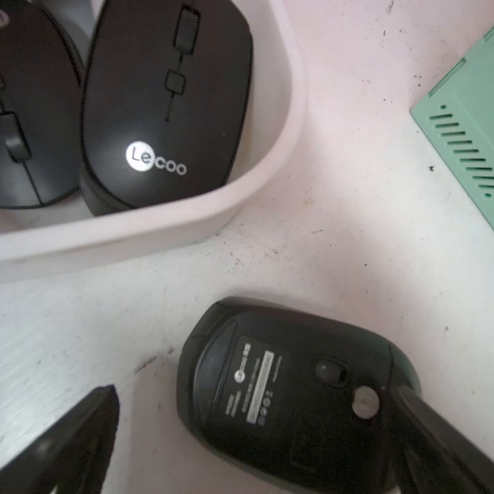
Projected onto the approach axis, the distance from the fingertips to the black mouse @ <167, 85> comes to 4.9 centimetres.
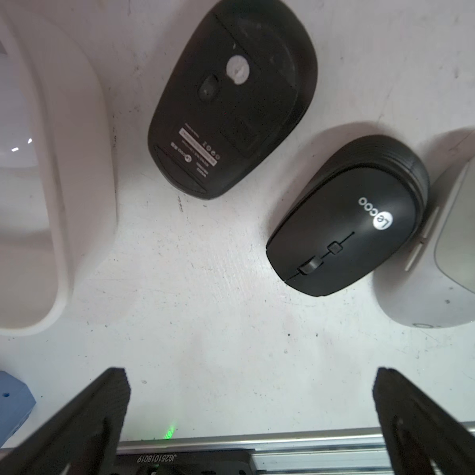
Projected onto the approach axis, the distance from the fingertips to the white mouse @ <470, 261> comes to 4.7 centimetres.
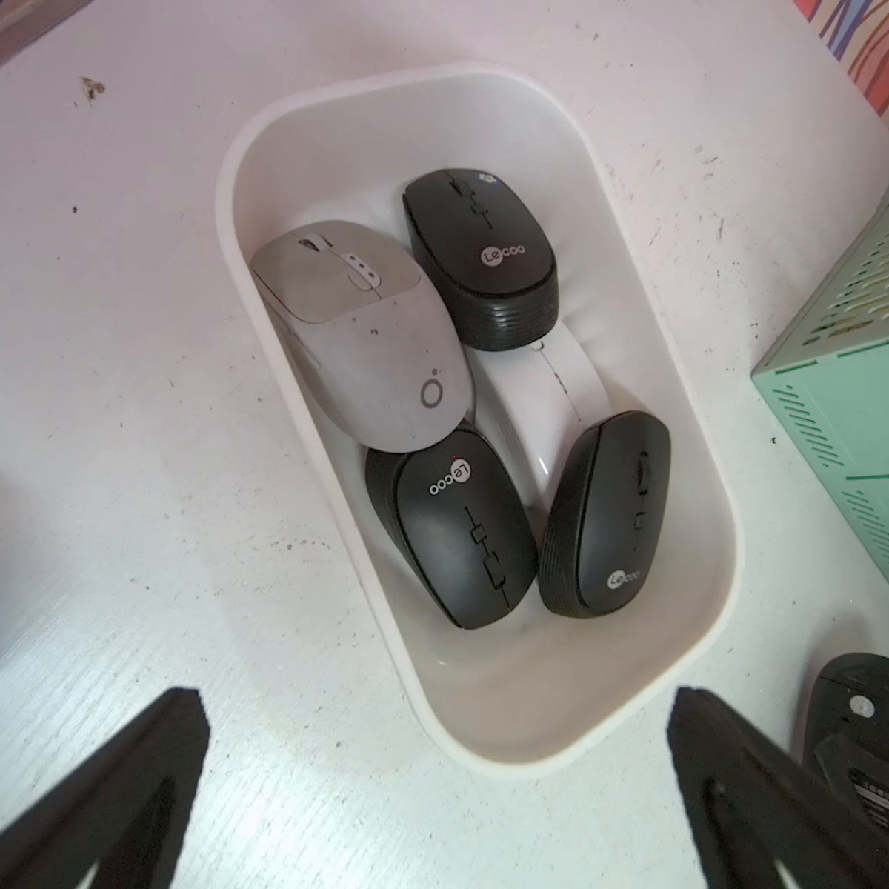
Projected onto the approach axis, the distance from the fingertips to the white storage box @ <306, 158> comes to 16.8 centimetres.
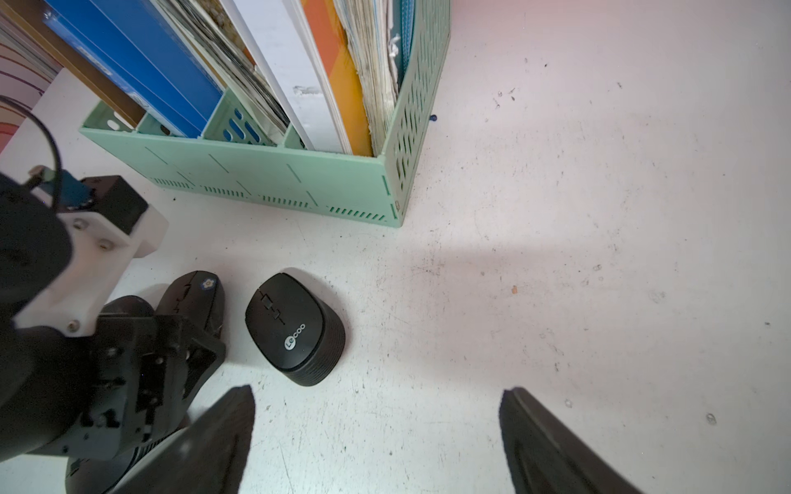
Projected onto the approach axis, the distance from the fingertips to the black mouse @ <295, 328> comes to 10.3 centimetres.
